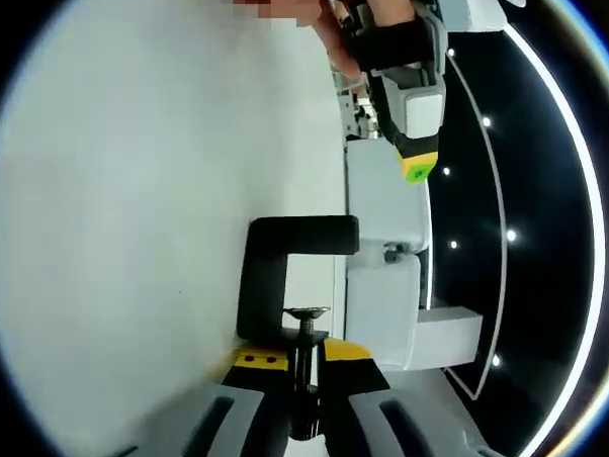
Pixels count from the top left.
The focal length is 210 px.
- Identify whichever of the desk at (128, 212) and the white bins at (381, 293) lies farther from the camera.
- the white bins
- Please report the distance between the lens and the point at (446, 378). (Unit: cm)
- approx. 256.9 cm
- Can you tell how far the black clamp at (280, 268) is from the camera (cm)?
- approx. 11.8 cm
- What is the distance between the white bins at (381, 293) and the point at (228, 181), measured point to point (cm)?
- approx. 66.3 cm
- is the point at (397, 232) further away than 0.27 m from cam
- yep
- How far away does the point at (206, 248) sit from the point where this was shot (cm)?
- approx. 7.5 cm
